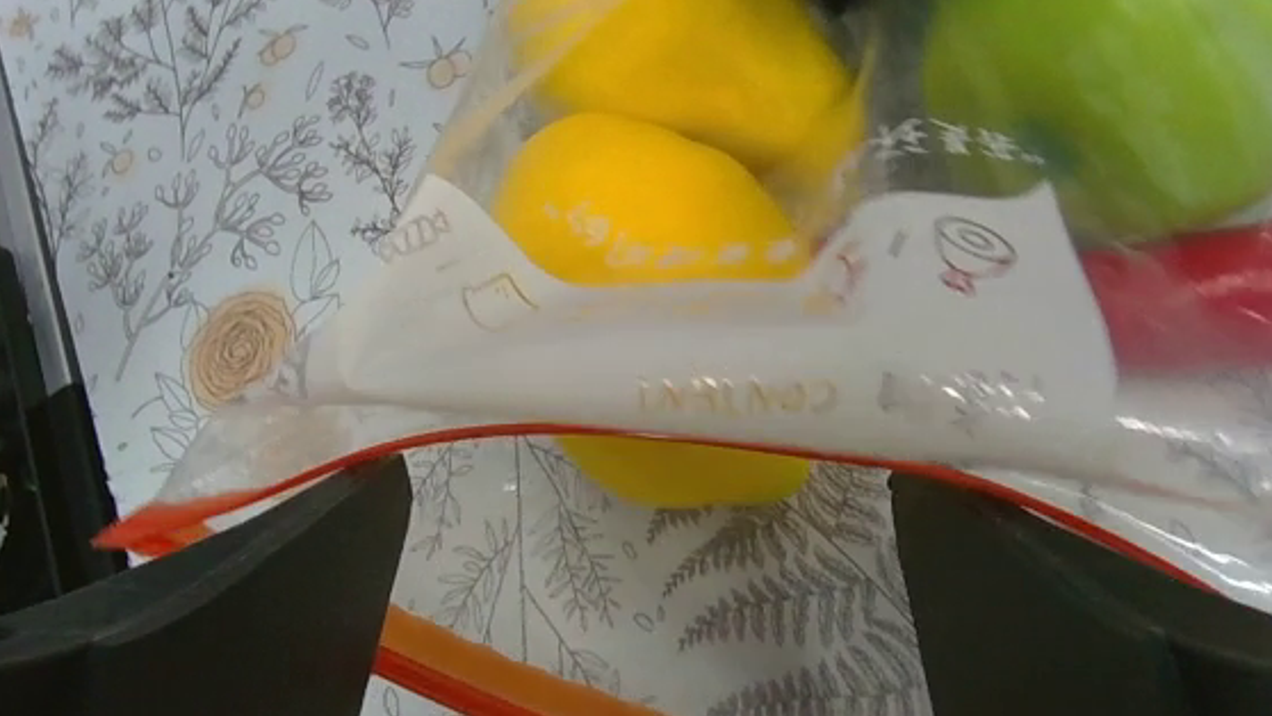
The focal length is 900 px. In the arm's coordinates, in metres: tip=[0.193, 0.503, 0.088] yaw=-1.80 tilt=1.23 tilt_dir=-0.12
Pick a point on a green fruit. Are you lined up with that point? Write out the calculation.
Green fruit: at (1159, 14)
Where the gripper would land if it went straight down: (646, 476)
Offset right in the picture: about 0.086 m
Offset up in the picture: about 0.062 m
Picture right, in the arm's axes = (cos(yaw), sin(yaw)) = (cos(-1.80), sin(-1.80)) = (-0.227, -0.974)
Picture up, in the arm's axes = (-sin(yaw), cos(yaw)) = (0.974, -0.227)
Move = offset right * picture right + offset up * picture up = 0.086 * (-0.227, -0.974) + 0.062 * (0.974, -0.227) = (0.041, -0.098) m
New position = tip + move = (0.193, 0.503) + (0.041, -0.098) = (0.234, 0.405) m
Distance to move = sqrt(0.041^2 + (-0.098)^2) = 0.106 m
Lined up (within 0.02 m)? 0.106 >= 0.02, so no
